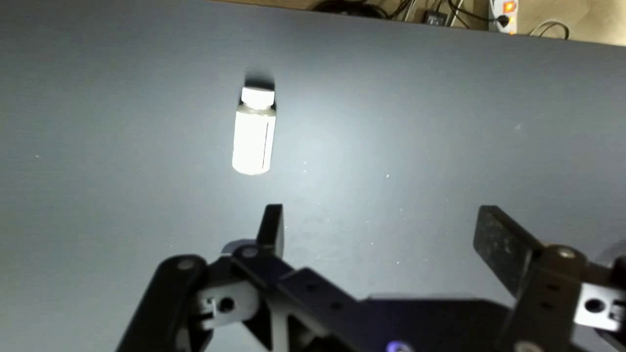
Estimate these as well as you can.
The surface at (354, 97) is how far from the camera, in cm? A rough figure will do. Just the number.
49
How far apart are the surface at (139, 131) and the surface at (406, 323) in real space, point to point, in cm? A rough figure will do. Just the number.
50
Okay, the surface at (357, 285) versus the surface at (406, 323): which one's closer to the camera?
surface at (406, 323)
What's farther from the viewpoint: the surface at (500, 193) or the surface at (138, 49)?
surface at (500, 193)
